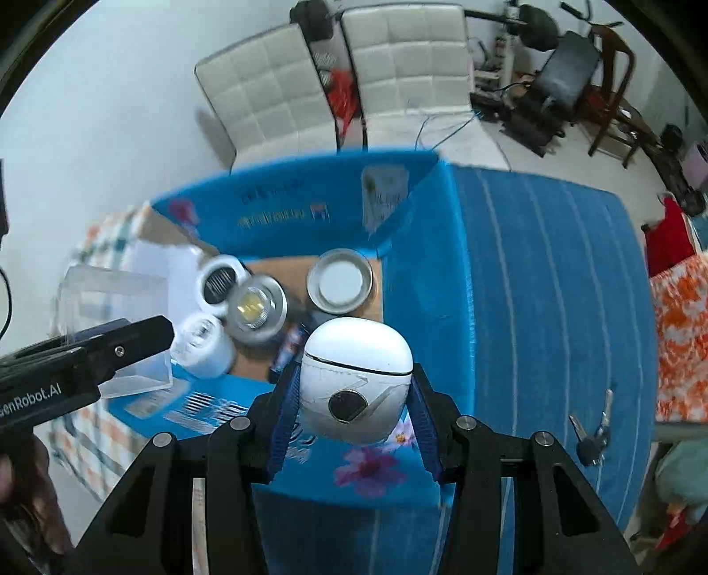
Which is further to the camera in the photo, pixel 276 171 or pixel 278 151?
pixel 278 151

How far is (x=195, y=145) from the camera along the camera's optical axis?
83.9 centimetres

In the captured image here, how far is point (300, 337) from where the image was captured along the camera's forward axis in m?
0.237

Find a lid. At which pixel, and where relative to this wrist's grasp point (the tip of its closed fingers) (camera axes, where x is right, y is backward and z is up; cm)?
(340,283), offset (-1.2, -13.2, 5.2)

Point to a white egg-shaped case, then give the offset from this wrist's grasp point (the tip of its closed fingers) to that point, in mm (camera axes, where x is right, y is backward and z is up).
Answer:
(356, 376), offset (1, 29, 8)

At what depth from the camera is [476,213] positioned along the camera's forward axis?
0.285 metres

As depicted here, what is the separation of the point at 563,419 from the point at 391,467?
20.3 cm

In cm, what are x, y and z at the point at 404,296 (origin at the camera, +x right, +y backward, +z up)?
(4.6, -23.6, 0.3)

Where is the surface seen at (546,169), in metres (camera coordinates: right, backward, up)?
(1.059, -1.079, 0.711)

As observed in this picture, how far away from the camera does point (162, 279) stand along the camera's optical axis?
27.9 cm

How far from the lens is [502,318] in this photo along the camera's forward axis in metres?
0.248

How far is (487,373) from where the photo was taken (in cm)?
23.6

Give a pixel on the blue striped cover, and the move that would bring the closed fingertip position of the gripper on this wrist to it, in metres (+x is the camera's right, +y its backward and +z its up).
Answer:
(553, 274), offset (0.228, -0.118, 0.065)

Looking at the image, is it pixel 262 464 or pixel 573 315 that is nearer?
pixel 262 464

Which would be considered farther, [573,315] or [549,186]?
[549,186]

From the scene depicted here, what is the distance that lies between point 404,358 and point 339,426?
37 millimetres

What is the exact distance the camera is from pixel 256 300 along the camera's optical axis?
9.68 inches

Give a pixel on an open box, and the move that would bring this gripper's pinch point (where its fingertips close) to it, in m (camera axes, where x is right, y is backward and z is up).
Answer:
[412, 274], offset (0.050, -0.096, 0.058)

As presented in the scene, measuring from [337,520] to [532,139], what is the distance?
5.697 feet

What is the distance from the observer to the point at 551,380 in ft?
0.715

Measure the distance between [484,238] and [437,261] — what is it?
129 millimetres
